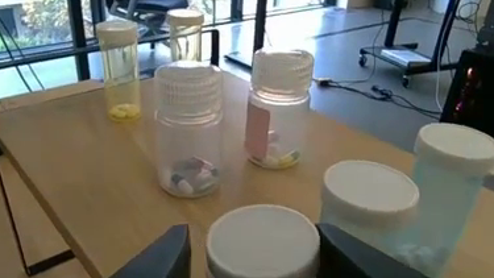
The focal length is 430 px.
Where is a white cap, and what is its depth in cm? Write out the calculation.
Location: (264, 240)
Endpoints: (207, 252), (316, 252)
Apparent size = 316 − 207 = 109 px
Physical size ≈ 2.4 cm
Distance = focal length × physical size ÷ apparent size = 430 × 2.4 ÷ 109 = 9.5 cm
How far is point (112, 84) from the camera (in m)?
0.280
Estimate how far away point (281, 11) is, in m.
4.674
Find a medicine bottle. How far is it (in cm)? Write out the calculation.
Location: (281, 79)
Endpoints: (270, 168), (285, 50)
Apparent size = √((285 − 270)² + (168 − 50)²) = 119 px
Physical size ≈ 6.5 cm
Distance = focal length × physical size ÷ apparent size = 430 × 6.5 ÷ 119 = 23.5 cm
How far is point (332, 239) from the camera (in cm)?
9.4
